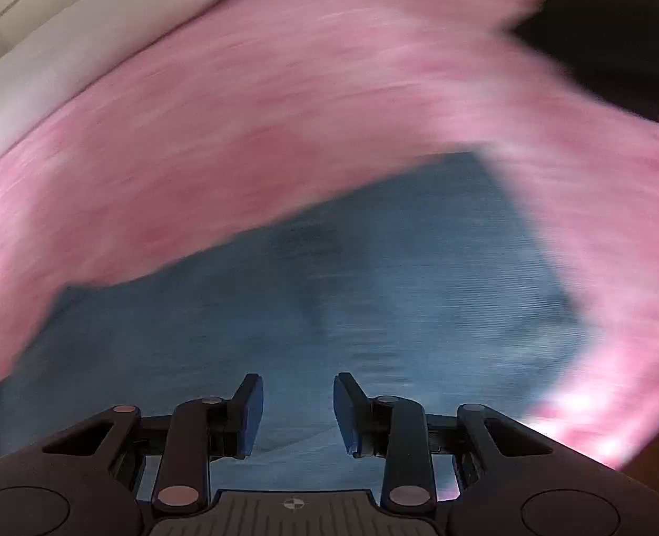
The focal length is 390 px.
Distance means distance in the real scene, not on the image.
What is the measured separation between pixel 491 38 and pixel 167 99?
398mm

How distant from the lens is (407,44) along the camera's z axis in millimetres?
387

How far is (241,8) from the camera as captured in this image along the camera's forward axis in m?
0.532

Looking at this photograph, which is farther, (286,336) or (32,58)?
(32,58)

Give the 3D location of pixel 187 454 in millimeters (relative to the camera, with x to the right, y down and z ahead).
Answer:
(-27, 36, 66)

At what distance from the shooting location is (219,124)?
383 mm

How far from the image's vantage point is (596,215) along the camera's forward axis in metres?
0.237

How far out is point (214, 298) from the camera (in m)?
0.252

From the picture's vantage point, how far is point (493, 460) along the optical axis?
0.064 meters

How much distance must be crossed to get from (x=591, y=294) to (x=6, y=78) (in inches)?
35.78

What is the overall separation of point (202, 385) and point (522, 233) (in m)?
0.227

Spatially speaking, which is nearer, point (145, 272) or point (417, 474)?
point (417, 474)

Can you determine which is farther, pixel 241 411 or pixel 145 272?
pixel 145 272

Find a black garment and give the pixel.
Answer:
[627,45]

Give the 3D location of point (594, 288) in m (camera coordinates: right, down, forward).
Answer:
(0.172, 0.011, 0.212)

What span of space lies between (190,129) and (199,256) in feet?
0.631

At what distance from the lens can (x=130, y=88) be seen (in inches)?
19.12

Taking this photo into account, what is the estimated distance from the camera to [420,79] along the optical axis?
1.151 ft
